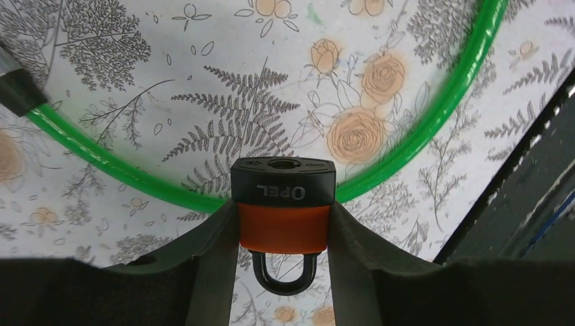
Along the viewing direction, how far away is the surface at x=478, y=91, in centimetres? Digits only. 18.9
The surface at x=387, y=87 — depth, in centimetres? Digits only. 18.4
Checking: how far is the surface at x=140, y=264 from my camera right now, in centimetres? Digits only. 7.0
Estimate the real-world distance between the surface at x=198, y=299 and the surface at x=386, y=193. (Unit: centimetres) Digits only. 17.3
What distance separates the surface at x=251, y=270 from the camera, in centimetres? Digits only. 24.0
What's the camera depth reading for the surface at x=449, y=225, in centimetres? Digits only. 23.4
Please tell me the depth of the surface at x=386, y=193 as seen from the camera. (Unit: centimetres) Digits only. 21.7
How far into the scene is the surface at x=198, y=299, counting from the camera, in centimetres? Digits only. 7.3
